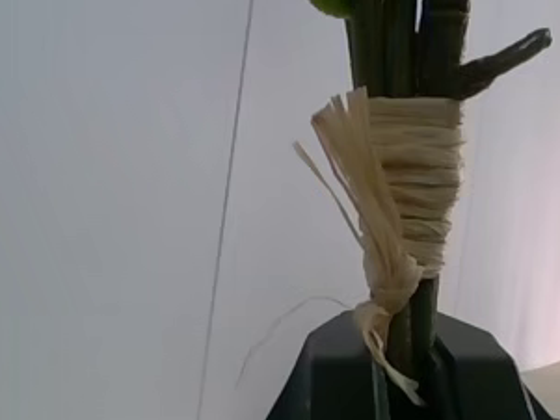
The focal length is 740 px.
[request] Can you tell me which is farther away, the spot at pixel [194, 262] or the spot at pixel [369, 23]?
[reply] The spot at pixel [194, 262]
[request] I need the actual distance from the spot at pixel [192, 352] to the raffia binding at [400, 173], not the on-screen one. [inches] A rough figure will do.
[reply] Roughly 28 in
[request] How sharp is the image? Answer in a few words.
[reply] Slightly soft and low resolution
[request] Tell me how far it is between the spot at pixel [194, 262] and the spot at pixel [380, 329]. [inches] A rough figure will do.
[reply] Roughly 27 in
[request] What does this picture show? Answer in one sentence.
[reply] A bundle of dark green stems tied with pale raffia stands in front of a plain, light grey background, with dark gripper fingers at the bottom.
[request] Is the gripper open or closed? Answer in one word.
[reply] Closed
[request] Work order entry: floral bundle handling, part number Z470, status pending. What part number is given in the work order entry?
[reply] The part number is Z470.
